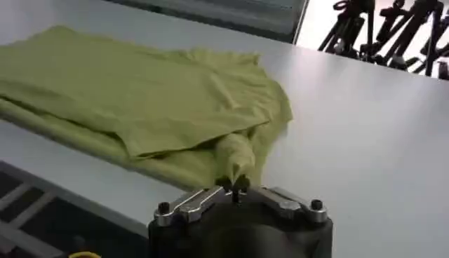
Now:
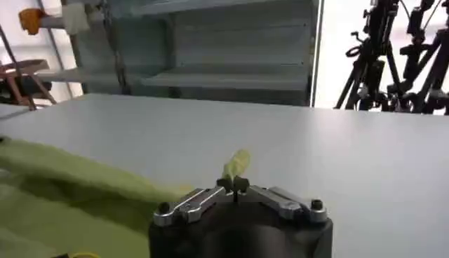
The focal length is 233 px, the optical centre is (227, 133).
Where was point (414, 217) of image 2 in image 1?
[355, 125]
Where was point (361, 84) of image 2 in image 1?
[339, 39]
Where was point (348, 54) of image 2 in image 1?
[335, 7]
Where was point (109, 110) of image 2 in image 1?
[98, 15]
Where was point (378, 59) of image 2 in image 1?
[360, 16]
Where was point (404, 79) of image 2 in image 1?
[376, 41]
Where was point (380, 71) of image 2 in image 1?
[359, 28]
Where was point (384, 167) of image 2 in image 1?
[343, 96]
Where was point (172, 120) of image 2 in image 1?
[168, 35]
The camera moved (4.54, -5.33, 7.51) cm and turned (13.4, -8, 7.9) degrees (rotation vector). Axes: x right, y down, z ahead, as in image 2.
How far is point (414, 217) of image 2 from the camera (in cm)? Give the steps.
In image 1: (355, 125)
Lens distortion: small
Without the rotation = (355, 125) rotated by (-13.4, 8, -7.9) degrees = (404, 160)
Disparity in y = 160 - 217 = -57 px
Pixels from centre = 160 - 133 = 27 px
Depth = (focal length × move down - pixels from centre × move ahead) / disparity = (233 × (-5.33) - 27 × 7.51) / (-57) = (-1241.89 - 202.77) / (-57) = -1444.66 / (-57) = 25.3 cm
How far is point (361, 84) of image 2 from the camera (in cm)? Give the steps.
In image 1: (339, 39)
Lens distortion: small
Without the rotation = (339, 39) rotated by (-13.4, 8, -7.9) degrees = (361, 77)
Disparity in y = 77 - 84 = -7 px, too small to triangulate
Depth ≈ 100.7 cm
